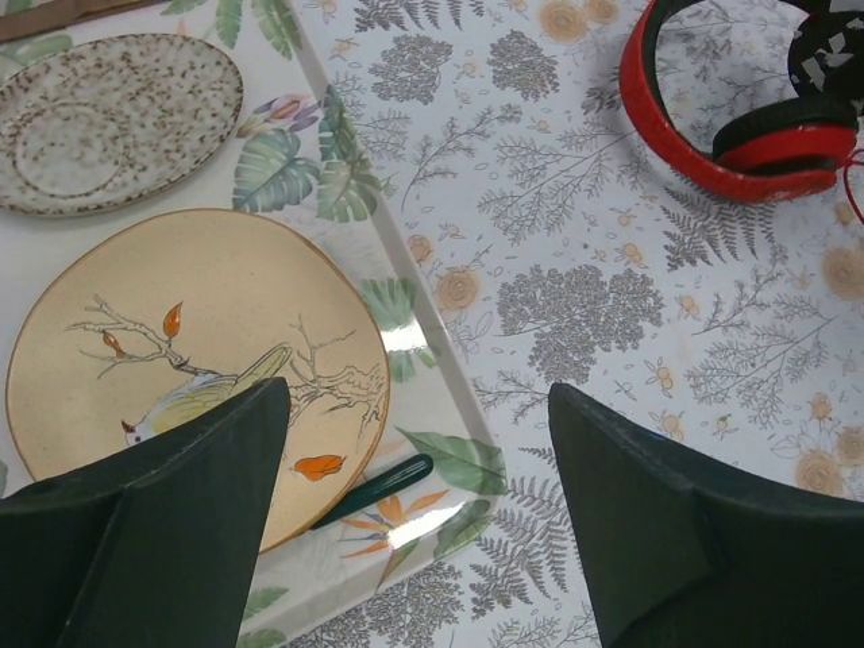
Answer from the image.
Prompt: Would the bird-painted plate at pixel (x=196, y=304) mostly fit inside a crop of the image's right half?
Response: no

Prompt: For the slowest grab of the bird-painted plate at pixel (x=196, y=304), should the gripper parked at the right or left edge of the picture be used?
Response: right

